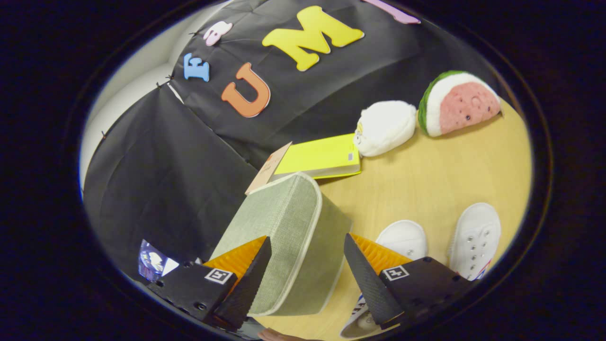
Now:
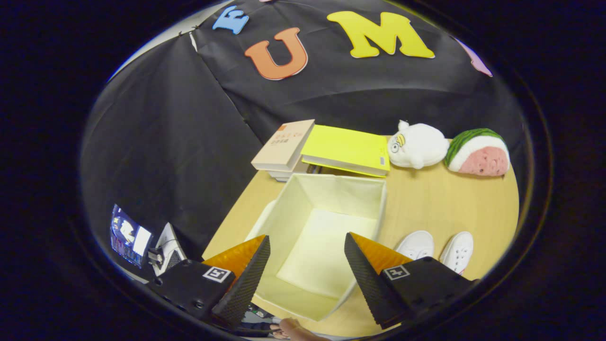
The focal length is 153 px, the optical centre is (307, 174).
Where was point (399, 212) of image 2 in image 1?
[382, 205]
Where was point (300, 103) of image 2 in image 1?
[281, 131]
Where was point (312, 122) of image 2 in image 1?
[290, 144]
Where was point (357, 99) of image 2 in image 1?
[324, 109]
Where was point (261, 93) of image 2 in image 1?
[248, 132]
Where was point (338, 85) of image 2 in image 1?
[303, 104]
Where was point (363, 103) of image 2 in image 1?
[331, 110]
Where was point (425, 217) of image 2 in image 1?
[419, 202]
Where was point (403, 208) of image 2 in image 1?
[386, 199]
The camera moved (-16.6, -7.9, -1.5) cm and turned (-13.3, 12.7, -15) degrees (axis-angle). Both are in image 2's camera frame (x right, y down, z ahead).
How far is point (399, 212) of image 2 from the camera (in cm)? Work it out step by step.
Same point in image 1: (382, 205)
Lens distortion: too large to triangulate
Estimated depth ≈ 32.8 cm
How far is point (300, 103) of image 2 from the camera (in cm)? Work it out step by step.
Same point in image 1: (281, 131)
Lens distortion: too large to triangulate
Estimated depth ≈ 66.1 cm
